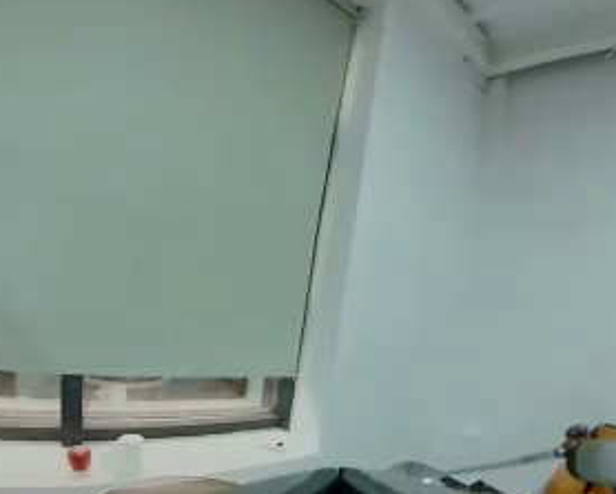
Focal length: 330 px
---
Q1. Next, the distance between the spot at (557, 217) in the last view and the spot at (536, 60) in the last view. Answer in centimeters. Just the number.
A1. 106

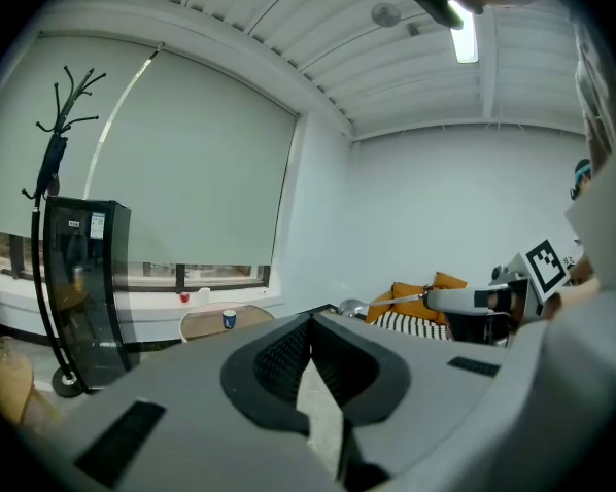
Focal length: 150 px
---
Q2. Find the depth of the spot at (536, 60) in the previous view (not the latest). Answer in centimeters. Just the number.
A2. 179

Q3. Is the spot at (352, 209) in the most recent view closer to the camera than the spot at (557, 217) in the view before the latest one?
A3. no

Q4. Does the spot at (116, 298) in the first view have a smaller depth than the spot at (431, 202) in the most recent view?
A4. yes

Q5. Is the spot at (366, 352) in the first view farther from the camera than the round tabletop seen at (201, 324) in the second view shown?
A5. yes

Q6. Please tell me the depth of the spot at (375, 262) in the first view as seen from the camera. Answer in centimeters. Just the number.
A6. 143

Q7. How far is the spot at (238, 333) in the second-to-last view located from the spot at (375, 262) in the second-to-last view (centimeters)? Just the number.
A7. 65

